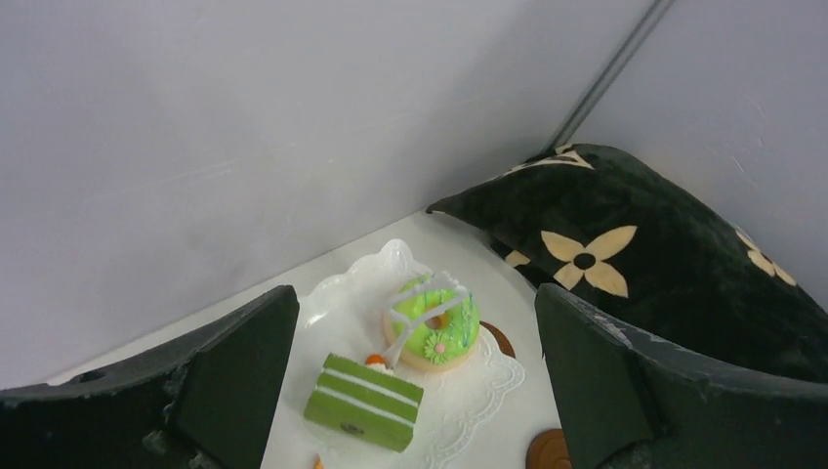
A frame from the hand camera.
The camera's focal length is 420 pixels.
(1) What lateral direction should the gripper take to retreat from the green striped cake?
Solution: right
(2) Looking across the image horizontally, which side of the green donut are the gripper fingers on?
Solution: left
